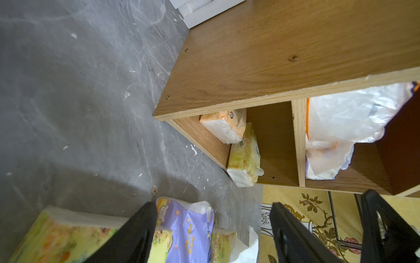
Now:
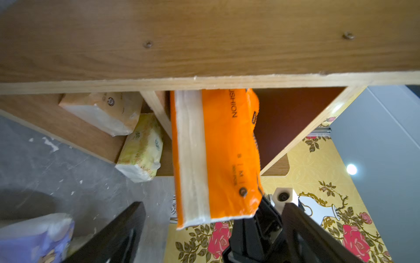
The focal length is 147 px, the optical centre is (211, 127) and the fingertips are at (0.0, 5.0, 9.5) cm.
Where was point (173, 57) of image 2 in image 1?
[329, 63]
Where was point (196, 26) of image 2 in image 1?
[342, 27]
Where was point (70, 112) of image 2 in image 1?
[204, 126]
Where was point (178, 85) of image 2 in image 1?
[341, 88]
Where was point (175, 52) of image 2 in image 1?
[328, 57]
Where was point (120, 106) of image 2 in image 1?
[236, 118]
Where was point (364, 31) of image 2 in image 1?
out of view
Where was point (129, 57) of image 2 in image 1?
[280, 73]
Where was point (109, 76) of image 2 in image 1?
[269, 91]
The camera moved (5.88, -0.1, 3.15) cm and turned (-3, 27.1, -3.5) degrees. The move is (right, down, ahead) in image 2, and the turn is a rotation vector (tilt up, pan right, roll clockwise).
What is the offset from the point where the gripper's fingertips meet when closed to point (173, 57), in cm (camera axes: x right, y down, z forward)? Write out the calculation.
Match in image 1: (329, 63)
Lens distortion: small
With the camera's turn undone = (329, 63) rotated by (3, -27.1, 3.5) degrees = (245, 72)
Parallax in x = 245 - 173 = 72 px
Pixels from centre = 245 - 211 = 34 px
Depth = (focal length * move right - pixels from centre * move ahead) / parallax = (147 * 5.88 - 34 * 3.15) / 72 = (864.36 - 107.1) / 72 = 757.26 / 72 = 10.5 cm
Right of the camera: about -2.7 cm
Down from the camera: about -4.7 cm
Offset = (right, down, depth) - fingertips = (-2.7, -4.7, 10.5) - (0.0, 5.0, 9.5) = (-2.7, -9.7, 1.0) cm
Between the fingers? no
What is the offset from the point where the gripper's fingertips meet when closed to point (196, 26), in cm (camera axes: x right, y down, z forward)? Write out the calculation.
Match in image 1: (342, 27)
Lens distortion: small
With the camera's turn undone = (342, 27) rotated by (3, -27.1, 3.5) degrees = (256, 46)
Parallax in x = 256 - 196 = 60 px
Pixels from centre = 256 - 211 = 45 px
Depth = (focal length * move right - pixels from centre * move ahead) / parallax = (147 * 5.88 - 45 * 3.15) / 60 = (864.36 - 141.75) / 60 = 722.61 / 60 = 12.0 cm
Right of the camera: about -1.2 cm
Down from the camera: about -7.7 cm
Offset = (right, down, depth) - fingertips = (-1.2, -7.7, 12.0) - (0.0, 5.0, 9.5) = (-1.2, -12.7, 2.5) cm
Between the fingers? no
